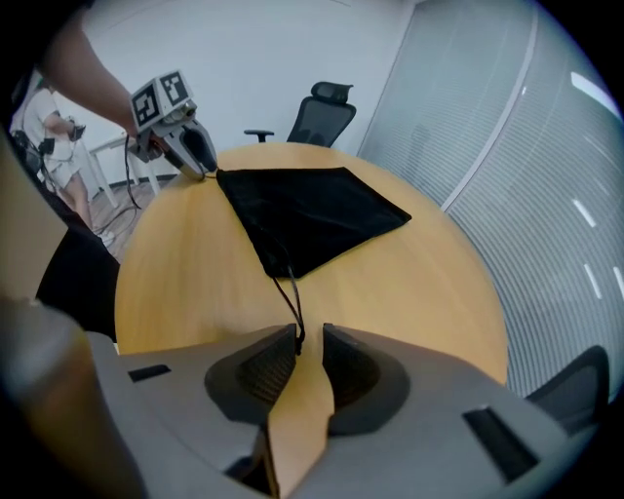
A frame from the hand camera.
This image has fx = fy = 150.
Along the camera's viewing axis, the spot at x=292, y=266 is 16 centimeters out.
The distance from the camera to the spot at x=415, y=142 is 68 centimeters.
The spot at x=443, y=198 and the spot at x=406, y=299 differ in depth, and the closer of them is the spot at x=406, y=299.
